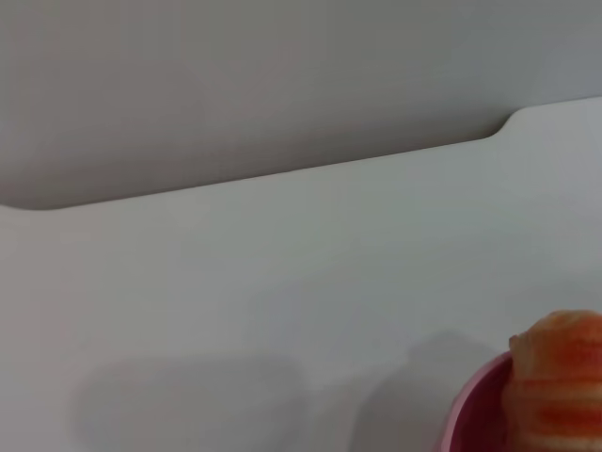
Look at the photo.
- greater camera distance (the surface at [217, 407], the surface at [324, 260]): The surface at [324, 260]
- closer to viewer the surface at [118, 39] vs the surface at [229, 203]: The surface at [118, 39]
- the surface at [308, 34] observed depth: 324 mm
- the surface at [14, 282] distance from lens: 291 mm
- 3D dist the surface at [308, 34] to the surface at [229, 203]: 108 mm
